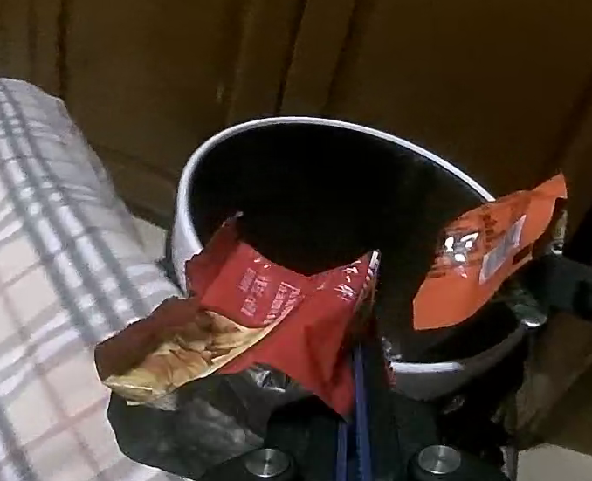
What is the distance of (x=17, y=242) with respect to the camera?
24.7cm

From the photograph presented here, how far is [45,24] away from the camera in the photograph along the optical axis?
76.8cm

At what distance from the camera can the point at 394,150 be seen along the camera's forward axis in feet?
1.175

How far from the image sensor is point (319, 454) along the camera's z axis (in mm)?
90

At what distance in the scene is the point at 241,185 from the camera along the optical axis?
33.7 cm

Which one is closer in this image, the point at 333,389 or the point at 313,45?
the point at 333,389

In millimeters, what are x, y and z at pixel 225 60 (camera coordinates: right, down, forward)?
(-99, -243, 715)

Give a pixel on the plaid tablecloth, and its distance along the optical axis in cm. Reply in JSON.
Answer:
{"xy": [36, 180], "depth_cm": 27.5}

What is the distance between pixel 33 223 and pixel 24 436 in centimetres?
11.2

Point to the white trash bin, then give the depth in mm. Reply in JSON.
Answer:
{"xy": [202, 180], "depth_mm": 298}

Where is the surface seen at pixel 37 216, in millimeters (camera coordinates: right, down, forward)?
(-133, -11, 258)

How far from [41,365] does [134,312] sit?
47 millimetres

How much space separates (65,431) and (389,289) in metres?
0.254

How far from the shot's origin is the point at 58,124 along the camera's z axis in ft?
1.146

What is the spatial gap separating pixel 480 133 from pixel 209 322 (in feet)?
2.077

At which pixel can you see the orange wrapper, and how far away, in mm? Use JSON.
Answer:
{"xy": [485, 250], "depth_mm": 189}

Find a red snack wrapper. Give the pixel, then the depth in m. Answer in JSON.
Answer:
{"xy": [254, 319], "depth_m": 0.127}

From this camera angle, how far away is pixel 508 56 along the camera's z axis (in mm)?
606

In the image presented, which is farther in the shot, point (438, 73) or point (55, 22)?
point (55, 22)

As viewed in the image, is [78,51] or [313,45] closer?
[313,45]

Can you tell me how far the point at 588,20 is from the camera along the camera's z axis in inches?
21.54
